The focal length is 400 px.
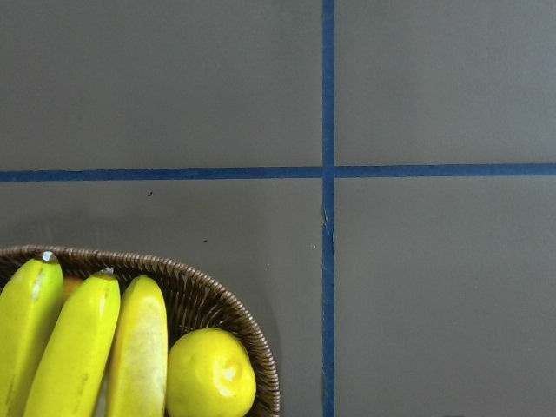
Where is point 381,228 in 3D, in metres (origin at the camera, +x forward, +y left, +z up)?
(0.349, -0.089, -0.019)

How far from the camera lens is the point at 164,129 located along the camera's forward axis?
1.176ft

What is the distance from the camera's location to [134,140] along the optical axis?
0.361m

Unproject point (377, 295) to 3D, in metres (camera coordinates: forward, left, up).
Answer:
(0.353, -0.086, -0.078)

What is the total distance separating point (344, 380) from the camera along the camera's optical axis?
1.176 ft

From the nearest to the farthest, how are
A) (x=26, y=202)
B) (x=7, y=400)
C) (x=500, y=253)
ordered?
(x=7, y=400) < (x=500, y=253) < (x=26, y=202)

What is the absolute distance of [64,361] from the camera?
0.263 metres

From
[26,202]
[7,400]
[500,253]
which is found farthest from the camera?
[26,202]

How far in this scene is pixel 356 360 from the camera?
35.7 cm

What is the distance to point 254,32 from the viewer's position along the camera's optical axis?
348 mm

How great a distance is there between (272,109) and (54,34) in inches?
8.26

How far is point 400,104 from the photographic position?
0.342 m

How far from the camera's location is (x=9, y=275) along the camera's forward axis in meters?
0.345

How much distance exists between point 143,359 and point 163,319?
0.107 feet

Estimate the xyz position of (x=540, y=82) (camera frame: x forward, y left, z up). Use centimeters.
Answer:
(33.3, -21.8, 10.4)

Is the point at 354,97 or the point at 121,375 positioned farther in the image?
the point at 354,97

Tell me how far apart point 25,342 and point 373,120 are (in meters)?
0.314

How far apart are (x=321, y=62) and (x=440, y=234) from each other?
0.593 feet

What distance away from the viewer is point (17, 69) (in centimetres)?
36.5

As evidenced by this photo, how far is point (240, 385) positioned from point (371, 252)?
0.502 ft

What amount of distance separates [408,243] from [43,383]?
0.959 feet

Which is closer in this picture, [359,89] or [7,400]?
[7,400]

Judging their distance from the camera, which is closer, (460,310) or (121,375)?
(121,375)
